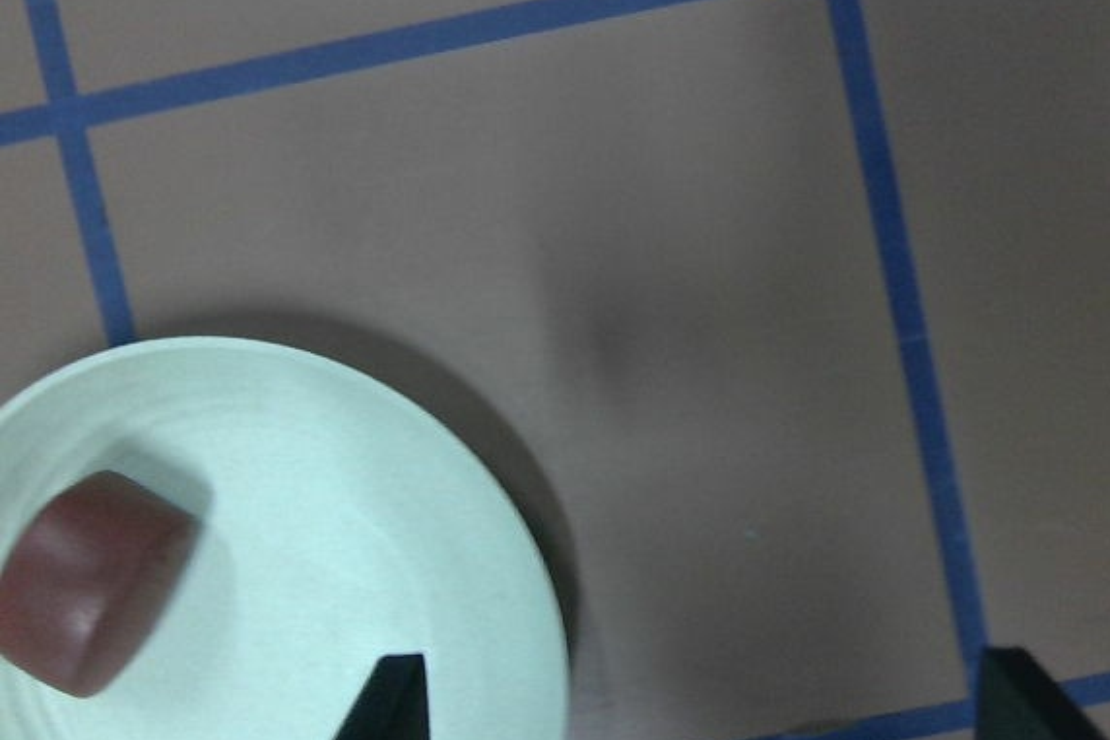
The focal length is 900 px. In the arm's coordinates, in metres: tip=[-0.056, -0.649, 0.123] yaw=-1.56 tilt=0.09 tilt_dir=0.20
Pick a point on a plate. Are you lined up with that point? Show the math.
Plate: pixel (359, 540)
Going straight down, the gripper lands at: (675, 522)
Gap right in the picture ≈ -0.099 m
Gap up in the picture ≈ -0.003 m
Picture right, in the arm's axes = (cos(yaw), sin(yaw)) = (cos(-1.56), sin(-1.56)) = (0.011, -1.000)
Picture up, in the arm's axes = (-sin(yaw), cos(yaw)) = (1.000, 0.011)
Move = gap right · picture right + gap up · picture up = -0.099 · (0.011, -1.000) + (-0.003) · (1.000, 0.011) = (-0.004, 0.099) m
New position = tip + move = (-0.056, -0.649) + (-0.004, 0.099) = (-0.060, -0.550) m
Length of the move = √((-0.004)² + 0.099²) = 0.099 m
Lined up (within 0.02 m)? 0.099 ≥ 0.02, so no
